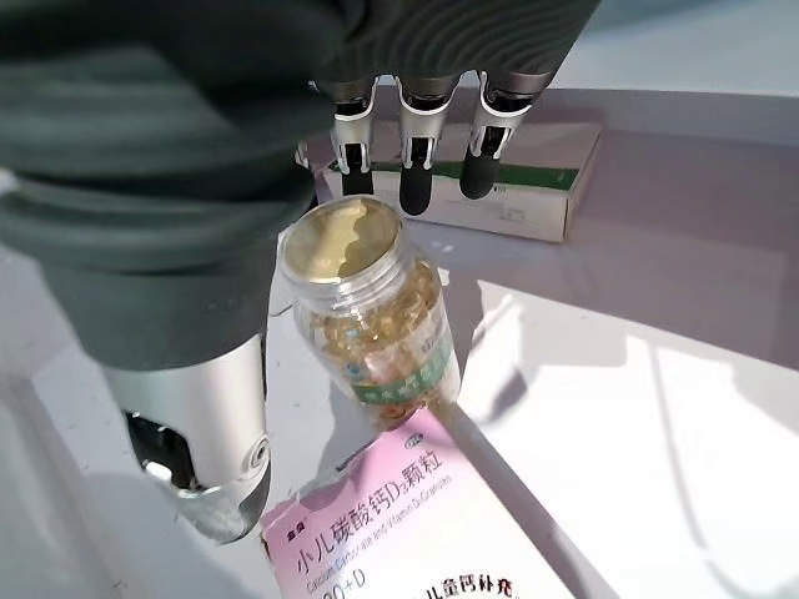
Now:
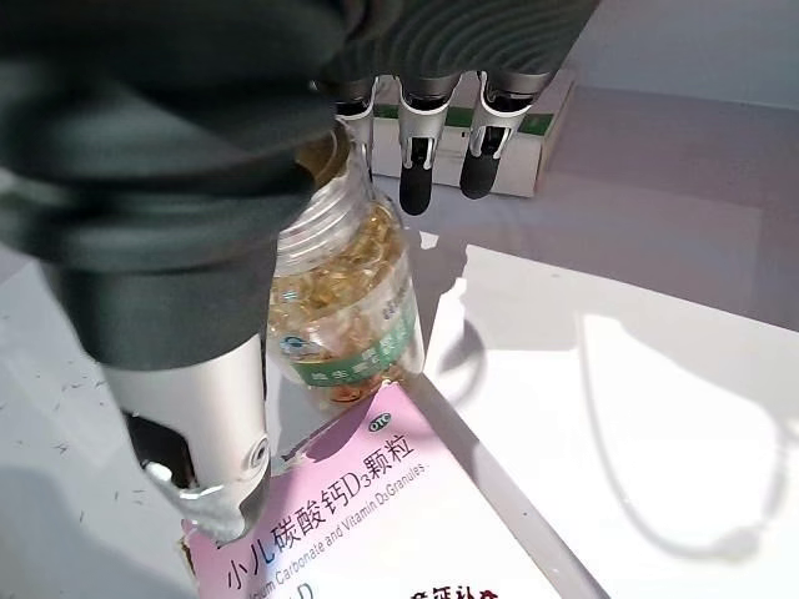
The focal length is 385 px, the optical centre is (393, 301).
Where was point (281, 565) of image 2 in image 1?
[339, 555]
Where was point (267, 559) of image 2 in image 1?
[328, 549]
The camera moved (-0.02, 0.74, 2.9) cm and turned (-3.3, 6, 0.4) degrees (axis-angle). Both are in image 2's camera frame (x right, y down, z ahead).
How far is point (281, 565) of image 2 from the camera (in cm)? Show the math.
Same point in image 1: (339, 555)
Lens distortion: small
Corrected for the turn = (339, 555) rotated by (3.3, -6, -0.4) degrees = (302, 529)
Parallax in y = 529 - 565 = -36 px
Pixels from centre = 529 - 301 = 228 px
Depth = (focal length * move down - pixels from centre * move ahead) / parallax = (385 * 0.74 - 228 * 2.9) / (-36) = (284.9 - 661.2) / (-36) = -376.3 / (-36) = 10.5 cm
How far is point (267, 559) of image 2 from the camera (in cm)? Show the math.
Same point in image 1: (328, 549)
Lens distortion: small
Corrected for the turn = (328, 549) rotated by (3.3, -6, -0.4) degrees = (290, 524)
Parallax in y = 524 - 559 = -35 px
Pixels from centre = 524 - 301 = 223 px
Depth = (focal length * move down - pixels from centre * move ahead) / parallax = (385 * 0.74 - 223 * 2.9) / (-35) = (284.9 - 646.7) / (-35) = -361.8 / (-35) = 10.3 cm
